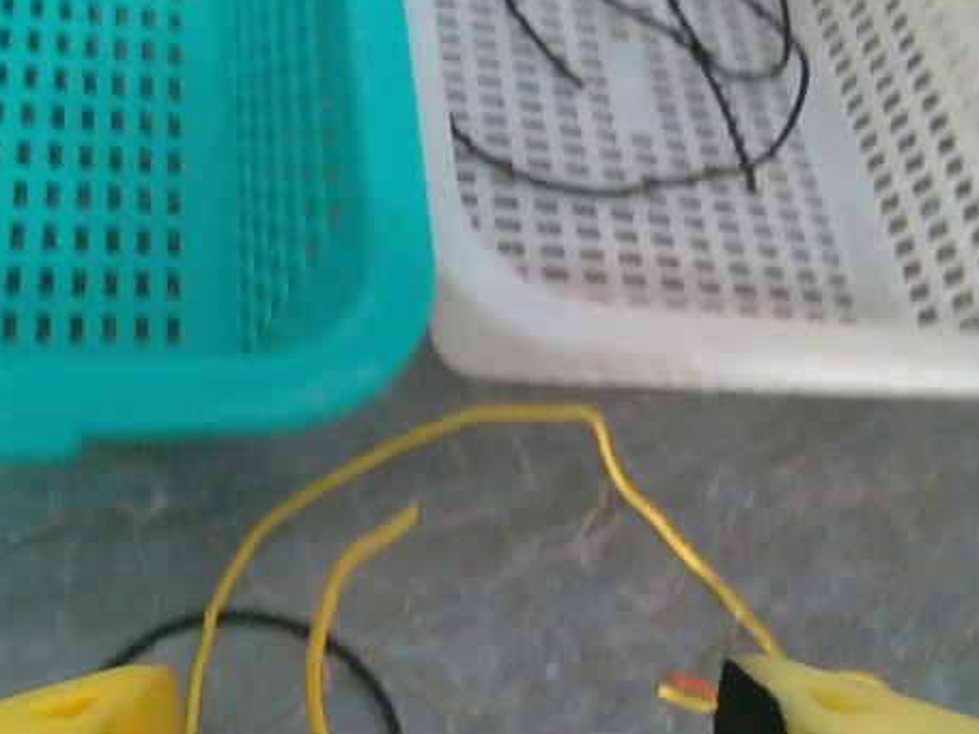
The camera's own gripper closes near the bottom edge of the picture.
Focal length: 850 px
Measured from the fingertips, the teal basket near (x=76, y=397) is 8 cm away.
